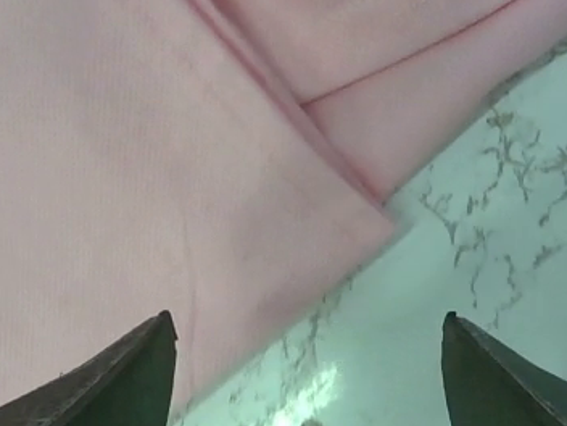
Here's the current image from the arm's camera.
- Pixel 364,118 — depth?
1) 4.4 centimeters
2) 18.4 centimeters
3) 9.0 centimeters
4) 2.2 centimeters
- 2
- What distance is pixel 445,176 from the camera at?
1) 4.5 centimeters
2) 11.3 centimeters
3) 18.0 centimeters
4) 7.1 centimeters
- 3
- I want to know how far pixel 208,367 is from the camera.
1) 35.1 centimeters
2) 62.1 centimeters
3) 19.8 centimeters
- 3
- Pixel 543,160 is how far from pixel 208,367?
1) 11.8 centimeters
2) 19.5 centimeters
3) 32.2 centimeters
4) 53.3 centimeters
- 1
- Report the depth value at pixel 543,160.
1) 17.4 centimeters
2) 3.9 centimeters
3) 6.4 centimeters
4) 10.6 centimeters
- 1
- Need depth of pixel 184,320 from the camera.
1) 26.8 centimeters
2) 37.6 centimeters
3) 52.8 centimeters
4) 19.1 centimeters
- 4
